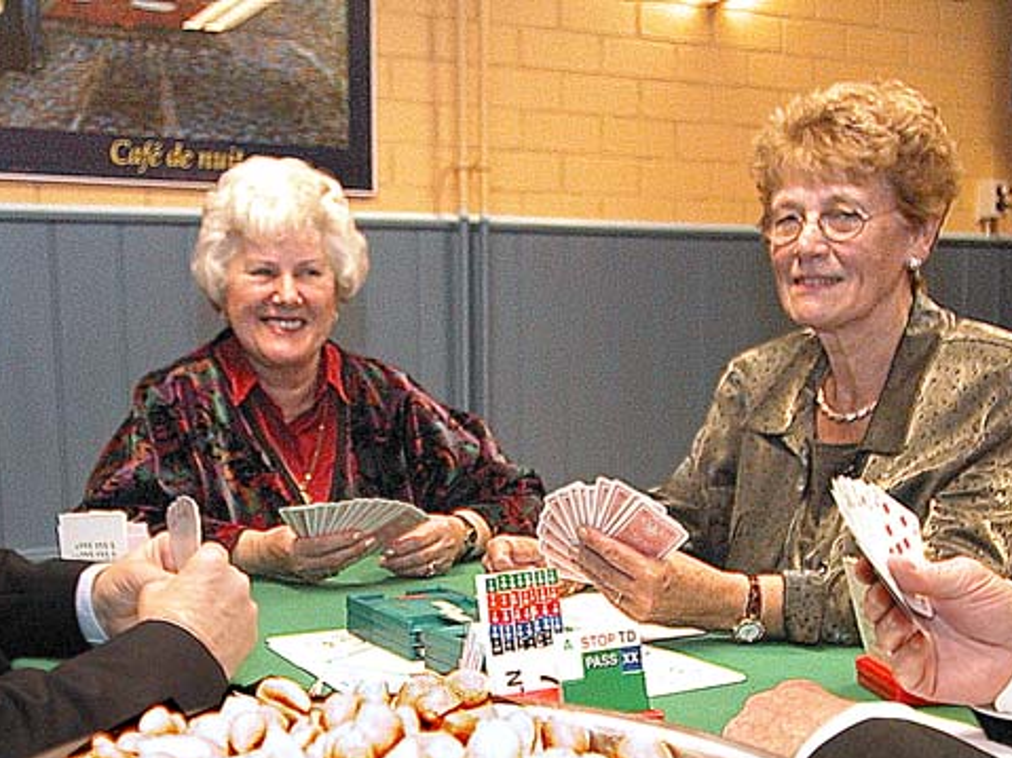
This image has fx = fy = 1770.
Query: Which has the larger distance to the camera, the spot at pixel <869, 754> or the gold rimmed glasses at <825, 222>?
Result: The gold rimmed glasses at <825, 222> is deeper.
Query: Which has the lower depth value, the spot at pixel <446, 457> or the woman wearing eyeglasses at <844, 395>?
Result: That would be the woman wearing eyeglasses at <844, 395>.
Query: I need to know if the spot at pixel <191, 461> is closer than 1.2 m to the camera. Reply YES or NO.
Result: NO
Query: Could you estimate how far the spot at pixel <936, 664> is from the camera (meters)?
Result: 1.26 m or so.
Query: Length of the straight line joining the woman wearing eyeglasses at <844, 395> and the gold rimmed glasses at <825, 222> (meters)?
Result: Estimated: 0.18 m.
